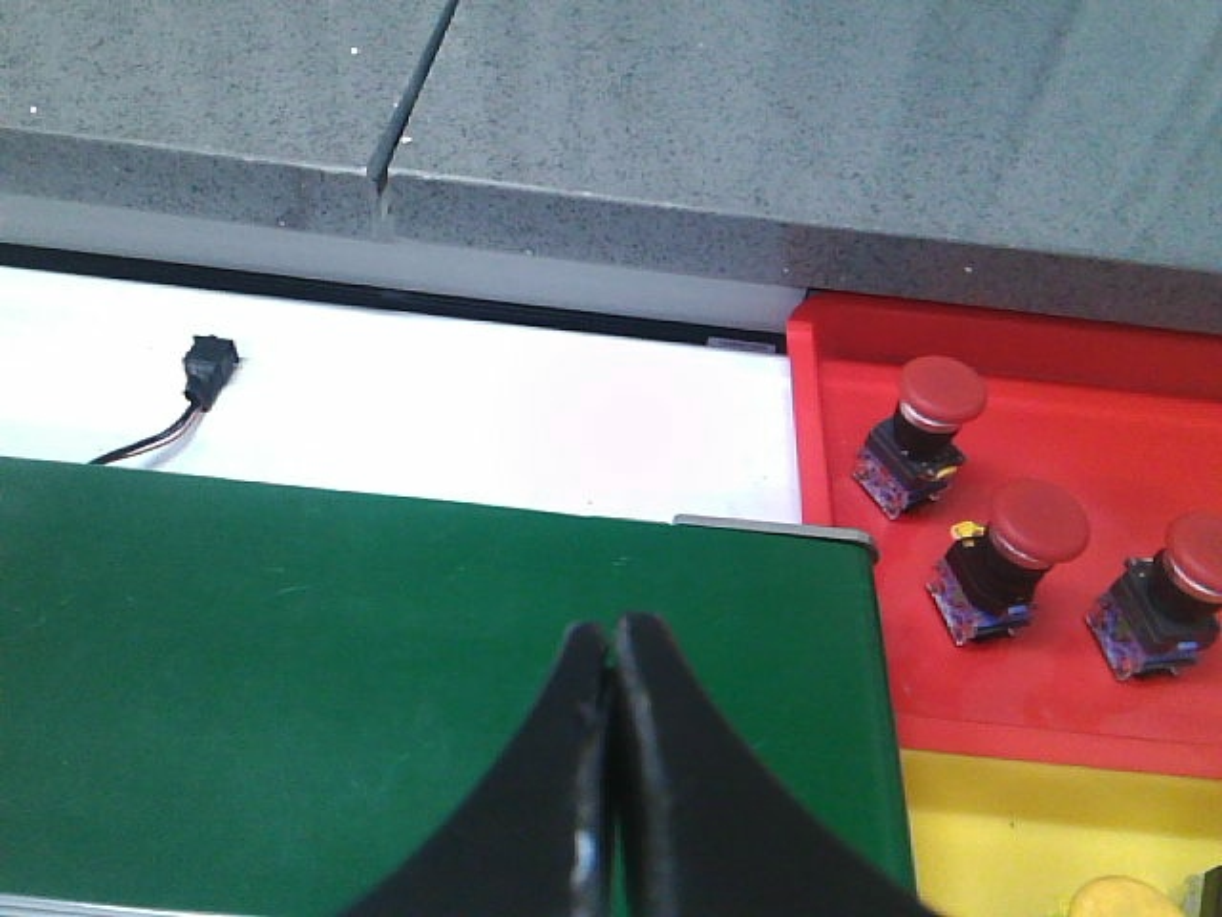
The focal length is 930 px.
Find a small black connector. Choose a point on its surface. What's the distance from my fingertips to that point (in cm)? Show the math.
Where the fingertips would meet: pixel (623, 692), depth ~ 11.7 cm
Small black connector: pixel (210, 362), depth ~ 47.4 cm
Ahead = object depth - fingertip depth = 47.4 - 11.7 = 35.7 cm
Right of the fingertips ~ -20.6 cm
Down from the fingertips ~ -7.0 cm
Total distance = sqrt(ahead**2 + right**2 + down**2) = sqrt(35.7**2 + (-20.6)**2 + (-7.0)**2) = 41.8 cm
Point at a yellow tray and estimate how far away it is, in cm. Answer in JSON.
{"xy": [1007, 831], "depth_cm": 35.7}
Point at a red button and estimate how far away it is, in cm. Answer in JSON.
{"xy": [1037, 524], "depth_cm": 36.0}
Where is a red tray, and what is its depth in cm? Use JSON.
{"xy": [1104, 411], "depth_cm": 51.1}
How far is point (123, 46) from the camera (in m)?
0.51
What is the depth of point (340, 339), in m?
0.51
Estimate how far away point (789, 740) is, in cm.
30.7
